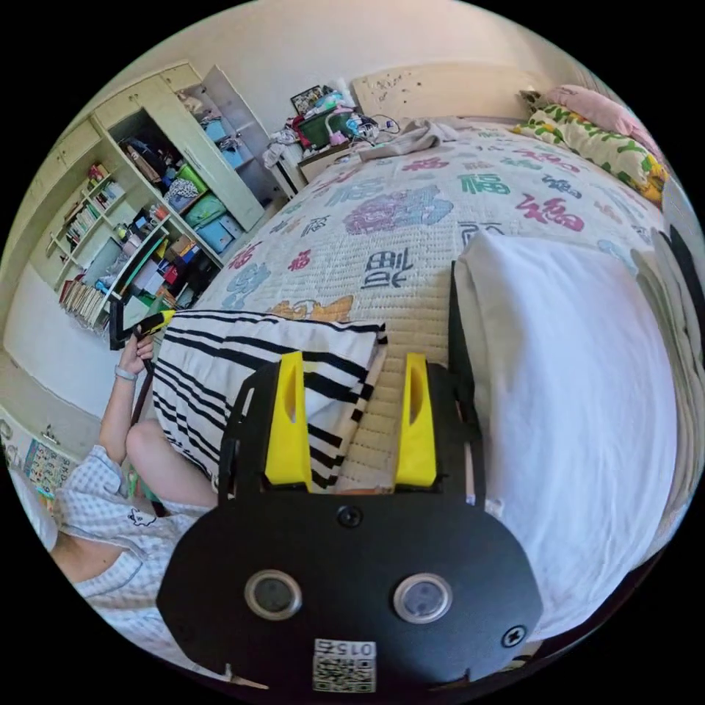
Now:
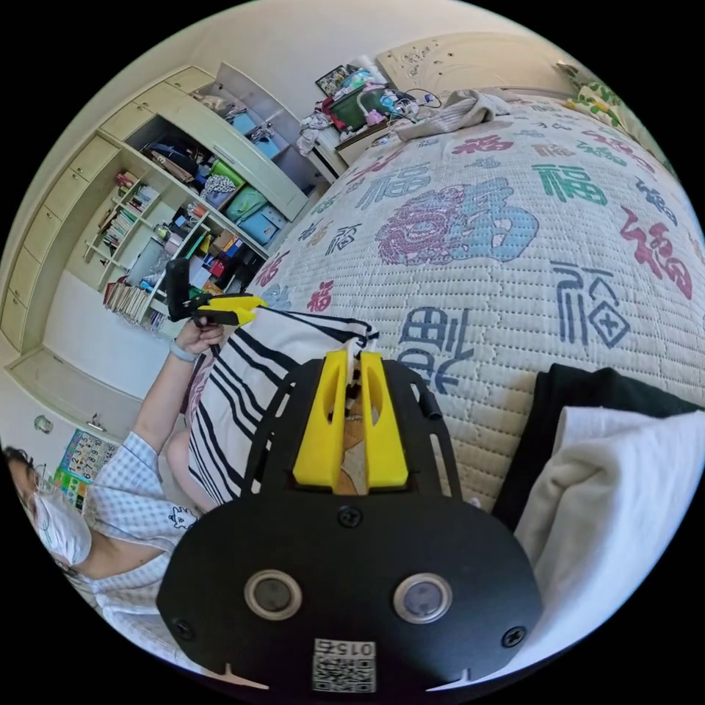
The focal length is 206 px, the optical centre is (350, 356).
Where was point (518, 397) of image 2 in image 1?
[444, 279]
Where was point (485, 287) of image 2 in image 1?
[417, 237]
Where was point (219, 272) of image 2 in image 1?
[173, 278]
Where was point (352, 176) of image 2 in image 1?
[317, 187]
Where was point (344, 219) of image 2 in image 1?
[315, 214]
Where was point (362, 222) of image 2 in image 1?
[331, 214]
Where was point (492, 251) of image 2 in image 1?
[421, 221]
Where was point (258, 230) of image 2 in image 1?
[215, 238]
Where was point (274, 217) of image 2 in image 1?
[231, 227]
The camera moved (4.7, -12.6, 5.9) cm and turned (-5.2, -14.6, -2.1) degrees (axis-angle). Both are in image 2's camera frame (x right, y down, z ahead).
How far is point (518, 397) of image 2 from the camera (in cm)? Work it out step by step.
Match in image 1: (444, 279)
Lens distortion: too large to triangulate
Estimated depth ≈ 10.8 cm
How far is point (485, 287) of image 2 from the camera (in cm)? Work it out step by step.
Match in image 1: (417, 237)
Lens distortion: too large to triangulate
Estimated depth ≈ 14.8 cm
